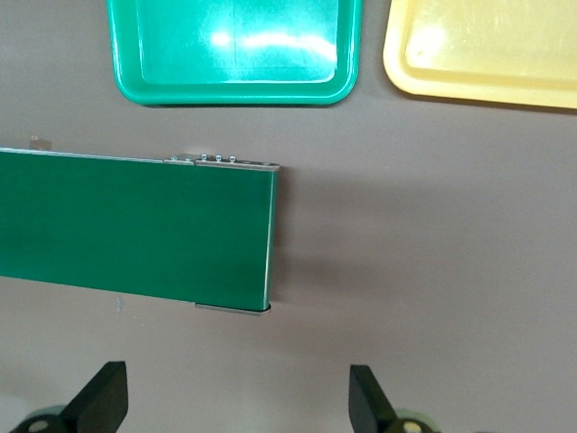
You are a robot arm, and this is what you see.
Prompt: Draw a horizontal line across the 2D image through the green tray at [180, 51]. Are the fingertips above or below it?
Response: below

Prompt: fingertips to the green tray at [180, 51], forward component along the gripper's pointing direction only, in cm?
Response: 27

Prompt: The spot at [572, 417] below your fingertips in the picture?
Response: yes

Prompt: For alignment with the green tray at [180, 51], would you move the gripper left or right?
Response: left

